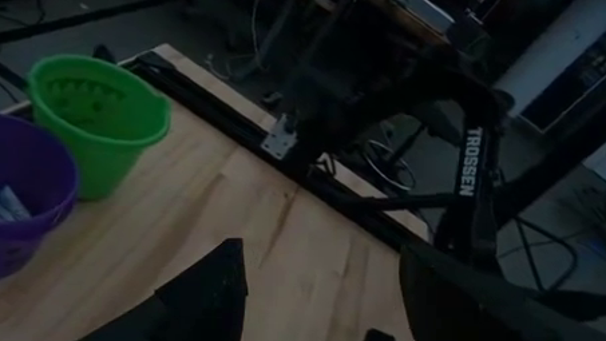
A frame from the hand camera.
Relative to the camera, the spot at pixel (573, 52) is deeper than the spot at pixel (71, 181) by 182.8 in.
